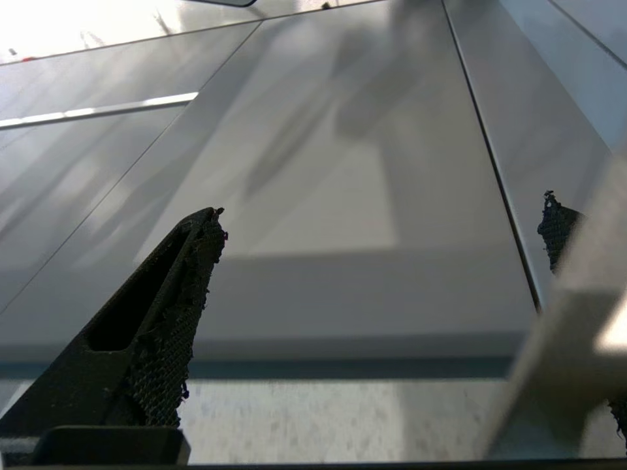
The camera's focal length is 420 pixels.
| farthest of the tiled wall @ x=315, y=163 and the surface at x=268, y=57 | the surface at x=268, y=57 |
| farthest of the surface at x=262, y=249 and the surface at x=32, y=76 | the surface at x=32, y=76 |
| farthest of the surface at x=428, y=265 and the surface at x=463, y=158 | the surface at x=463, y=158 |
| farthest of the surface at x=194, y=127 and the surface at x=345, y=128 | the surface at x=194, y=127 |
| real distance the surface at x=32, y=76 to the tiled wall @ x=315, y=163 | 65.1 centimeters |
